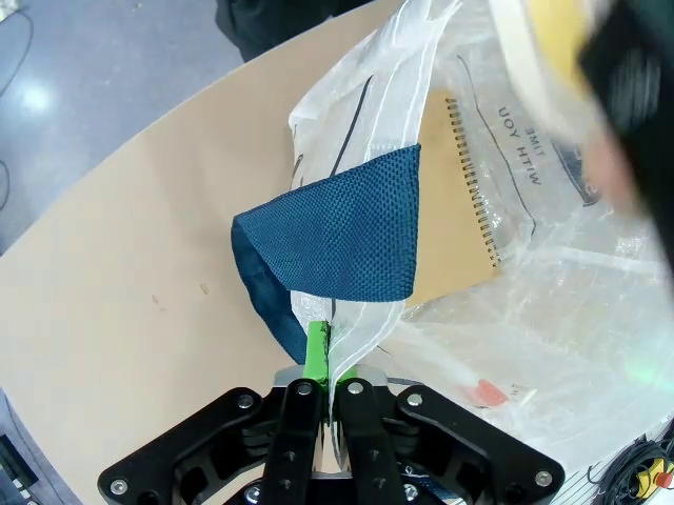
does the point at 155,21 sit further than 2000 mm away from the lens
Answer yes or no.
no
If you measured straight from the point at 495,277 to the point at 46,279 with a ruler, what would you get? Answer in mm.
519 mm
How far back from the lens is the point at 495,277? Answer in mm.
357 mm
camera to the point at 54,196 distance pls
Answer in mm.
1234 mm
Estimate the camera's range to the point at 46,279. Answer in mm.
378 mm
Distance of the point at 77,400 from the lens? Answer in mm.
385 mm
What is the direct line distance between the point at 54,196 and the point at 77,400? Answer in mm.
1251 mm
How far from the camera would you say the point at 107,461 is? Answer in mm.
390 mm
